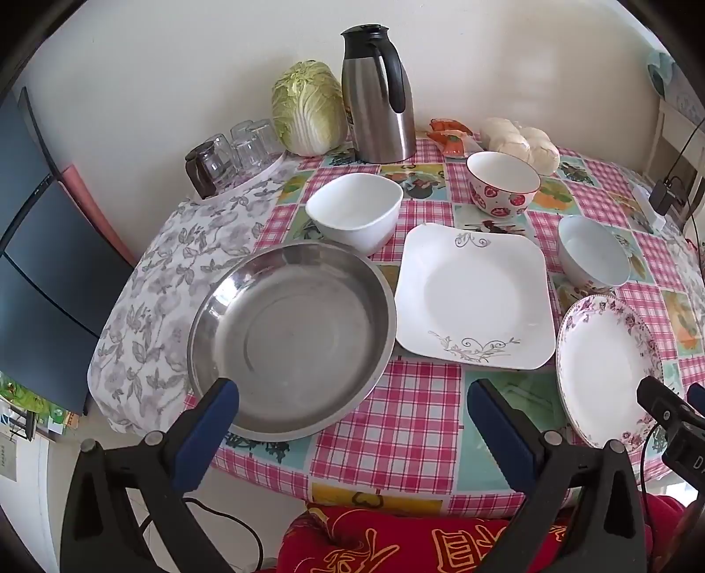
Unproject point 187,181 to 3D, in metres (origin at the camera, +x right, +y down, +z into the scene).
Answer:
(-0.590, -0.436, 0.771)

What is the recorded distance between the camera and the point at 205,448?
7.0cm

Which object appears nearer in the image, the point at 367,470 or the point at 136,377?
the point at 367,470

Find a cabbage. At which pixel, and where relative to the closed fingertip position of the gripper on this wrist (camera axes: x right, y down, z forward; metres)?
[309,108], offset (-0.078, -0.394, 0.271)

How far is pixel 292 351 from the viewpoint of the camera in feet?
0.93

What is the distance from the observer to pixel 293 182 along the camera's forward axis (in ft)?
1.54

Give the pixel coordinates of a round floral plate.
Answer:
(606,366)

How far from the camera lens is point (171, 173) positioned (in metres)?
0.74

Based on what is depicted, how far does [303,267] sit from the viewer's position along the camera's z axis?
335 mm

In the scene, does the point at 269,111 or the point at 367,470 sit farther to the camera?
the point at 269,111

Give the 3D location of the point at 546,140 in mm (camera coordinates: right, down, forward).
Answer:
(360, -300, 333)

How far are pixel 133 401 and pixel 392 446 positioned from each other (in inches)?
14.23

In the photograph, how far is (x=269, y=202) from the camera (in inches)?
17.87

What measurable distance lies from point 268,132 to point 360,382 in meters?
0.57

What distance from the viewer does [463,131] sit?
1.488 feet

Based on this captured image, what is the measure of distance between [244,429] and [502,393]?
239mm

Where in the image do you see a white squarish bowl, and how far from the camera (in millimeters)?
(355, 212), 374 millimeters

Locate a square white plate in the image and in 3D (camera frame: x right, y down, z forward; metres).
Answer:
(476, 300), at (0.134, -0.003, 0.268)

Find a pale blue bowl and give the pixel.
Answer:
(593, 251)

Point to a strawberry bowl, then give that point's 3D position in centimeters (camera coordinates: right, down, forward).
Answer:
[502, 183], at (24.0, -19.0, 35.0)

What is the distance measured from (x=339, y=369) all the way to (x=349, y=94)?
44.3 cm

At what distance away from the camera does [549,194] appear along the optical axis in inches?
13.63
